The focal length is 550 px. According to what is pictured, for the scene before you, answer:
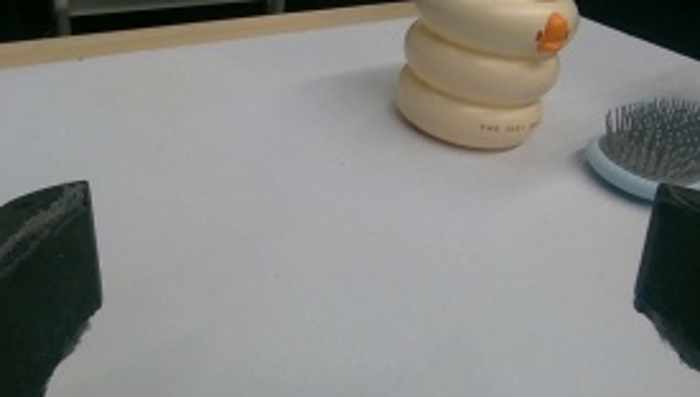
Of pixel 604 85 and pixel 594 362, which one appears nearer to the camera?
pixel 594 362

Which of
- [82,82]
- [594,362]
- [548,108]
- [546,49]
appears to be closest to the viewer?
[594,362]

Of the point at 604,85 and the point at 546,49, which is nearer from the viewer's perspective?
the point at 546,49

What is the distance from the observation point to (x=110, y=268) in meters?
0.23

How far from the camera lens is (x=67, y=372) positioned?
184mm

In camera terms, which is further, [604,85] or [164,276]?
[604,85]

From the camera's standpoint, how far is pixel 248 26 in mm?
543

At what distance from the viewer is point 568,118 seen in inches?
17.29

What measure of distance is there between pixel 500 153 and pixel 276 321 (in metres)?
0.21

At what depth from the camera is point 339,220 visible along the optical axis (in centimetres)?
28.2

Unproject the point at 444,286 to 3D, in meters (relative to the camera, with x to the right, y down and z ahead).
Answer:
(0.042, 0.039, 0.257)

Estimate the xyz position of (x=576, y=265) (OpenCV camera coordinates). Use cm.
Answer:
(11.3, 3.3, 28.7)

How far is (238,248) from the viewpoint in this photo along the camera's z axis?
251 millimetres

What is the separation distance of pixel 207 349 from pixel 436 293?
103mm

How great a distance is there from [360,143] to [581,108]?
0.22 meters

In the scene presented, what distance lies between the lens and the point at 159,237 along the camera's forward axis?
0.807 ft

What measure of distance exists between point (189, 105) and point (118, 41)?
167 millimetres

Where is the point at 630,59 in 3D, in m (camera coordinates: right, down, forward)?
(0.294, -0.147, 0.588)

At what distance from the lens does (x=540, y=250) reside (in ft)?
0.96

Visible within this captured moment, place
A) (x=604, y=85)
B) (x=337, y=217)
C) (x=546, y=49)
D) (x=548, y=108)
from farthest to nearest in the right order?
(x=604, y=85) > (x=548, y=108) > (x=546, y=49) > (x=337, y=217)

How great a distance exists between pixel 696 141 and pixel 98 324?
1.172ft

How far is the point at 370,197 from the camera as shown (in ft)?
0.99

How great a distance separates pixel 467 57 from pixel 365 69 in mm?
138
